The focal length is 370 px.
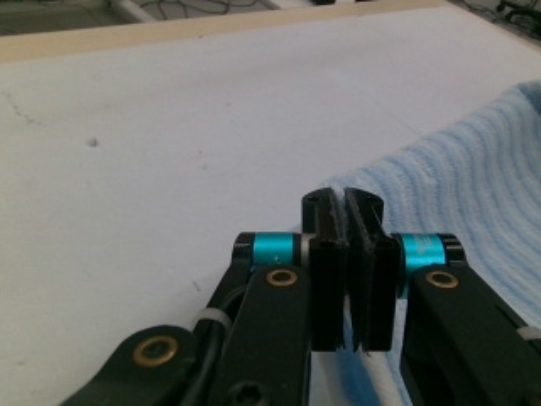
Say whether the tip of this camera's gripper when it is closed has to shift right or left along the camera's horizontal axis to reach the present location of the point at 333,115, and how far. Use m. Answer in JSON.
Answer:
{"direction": "right", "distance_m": 0.025}

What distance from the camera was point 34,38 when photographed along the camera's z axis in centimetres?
26.4

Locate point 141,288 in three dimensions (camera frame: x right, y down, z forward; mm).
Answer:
(-50, 34, 149)

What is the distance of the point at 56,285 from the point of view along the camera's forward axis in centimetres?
14.5

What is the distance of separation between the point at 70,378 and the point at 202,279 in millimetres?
54

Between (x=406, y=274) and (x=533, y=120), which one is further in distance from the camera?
(x=533, y=120)

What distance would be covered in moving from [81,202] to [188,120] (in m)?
0.081

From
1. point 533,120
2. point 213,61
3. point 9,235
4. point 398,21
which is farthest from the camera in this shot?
point 398,21

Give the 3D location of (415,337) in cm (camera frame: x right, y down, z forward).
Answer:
(2.9, 2.7, 7.0)

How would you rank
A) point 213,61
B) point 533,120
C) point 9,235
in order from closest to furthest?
point 9,235
point 533,120
point 213,61

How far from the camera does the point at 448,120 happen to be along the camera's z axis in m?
0.278

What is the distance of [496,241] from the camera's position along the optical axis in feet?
0.621

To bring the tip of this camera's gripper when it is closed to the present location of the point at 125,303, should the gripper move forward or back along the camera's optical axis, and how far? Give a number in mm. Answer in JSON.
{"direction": "forward", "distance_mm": 32}

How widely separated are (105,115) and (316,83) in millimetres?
151

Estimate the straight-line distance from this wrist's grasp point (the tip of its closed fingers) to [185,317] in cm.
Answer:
7.0

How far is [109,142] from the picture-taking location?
20.3 centimetres

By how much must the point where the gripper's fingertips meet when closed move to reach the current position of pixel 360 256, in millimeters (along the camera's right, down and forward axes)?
(1, 4, -32)

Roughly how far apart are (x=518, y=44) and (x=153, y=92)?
461mm

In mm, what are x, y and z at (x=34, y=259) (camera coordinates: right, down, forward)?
(-92, 22, 151)

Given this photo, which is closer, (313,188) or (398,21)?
(313,188)

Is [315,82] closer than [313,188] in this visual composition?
No

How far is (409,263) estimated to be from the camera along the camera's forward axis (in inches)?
3.02

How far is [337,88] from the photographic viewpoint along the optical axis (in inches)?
11.08

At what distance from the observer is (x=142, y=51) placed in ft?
0.897

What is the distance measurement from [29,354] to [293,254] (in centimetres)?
10.4

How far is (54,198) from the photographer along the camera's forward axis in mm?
173
